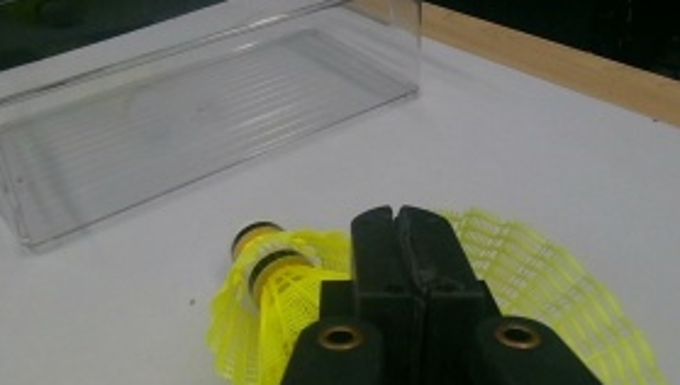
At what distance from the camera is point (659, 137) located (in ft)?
0.96

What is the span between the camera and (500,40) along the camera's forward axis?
1.500 ft

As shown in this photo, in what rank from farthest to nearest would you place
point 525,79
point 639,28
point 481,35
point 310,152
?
point 639,28, point 481,35, point 525,79, point 310,152

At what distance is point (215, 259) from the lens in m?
0.25

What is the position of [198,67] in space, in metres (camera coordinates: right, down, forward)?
(-0.068, -0.060, 0.260)

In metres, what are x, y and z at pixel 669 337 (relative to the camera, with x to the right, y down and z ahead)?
(0.124, 0.055, 0.194)

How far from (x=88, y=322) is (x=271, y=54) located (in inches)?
6.09

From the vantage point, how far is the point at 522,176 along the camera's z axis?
0.909 ft

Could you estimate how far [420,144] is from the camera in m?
0.31

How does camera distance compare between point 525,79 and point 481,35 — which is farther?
point 481,35

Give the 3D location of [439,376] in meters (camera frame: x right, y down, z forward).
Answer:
(0.015, 0.028, 0.078)

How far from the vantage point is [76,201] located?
0.27 m

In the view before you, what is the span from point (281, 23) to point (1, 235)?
182 millimetres

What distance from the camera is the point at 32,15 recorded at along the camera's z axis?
0.34 m

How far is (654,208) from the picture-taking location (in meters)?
0.25

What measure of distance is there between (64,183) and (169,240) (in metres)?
0.06

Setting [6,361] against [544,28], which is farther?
[544,28]

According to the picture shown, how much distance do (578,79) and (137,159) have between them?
31.3cm

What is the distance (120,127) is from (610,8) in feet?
5.11

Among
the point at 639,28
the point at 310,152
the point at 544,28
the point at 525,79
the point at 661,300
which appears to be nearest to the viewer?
the point at 661,300

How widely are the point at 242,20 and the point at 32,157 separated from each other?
230 millimetres

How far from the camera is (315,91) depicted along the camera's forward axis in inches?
12.13

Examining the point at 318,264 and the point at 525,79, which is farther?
the point at 525,79
